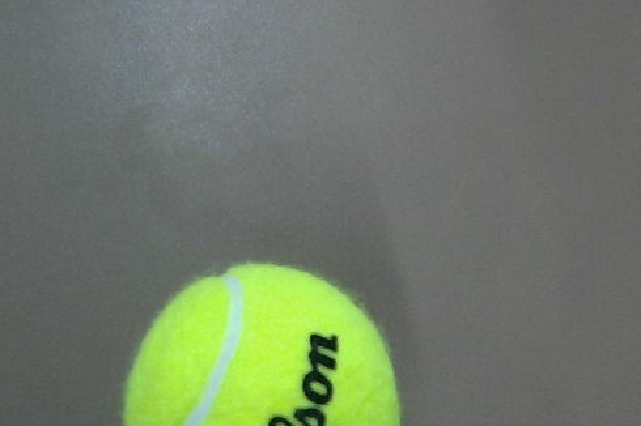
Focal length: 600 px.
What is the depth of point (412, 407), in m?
0.19
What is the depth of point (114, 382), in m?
0.18
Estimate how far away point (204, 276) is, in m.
0.20
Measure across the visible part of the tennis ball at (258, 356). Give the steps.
Physical size ≈ 6.1 cm
Opposite edges: (136, 356), (389, 356)
Size in pixels = 389 - 136 = 253 px
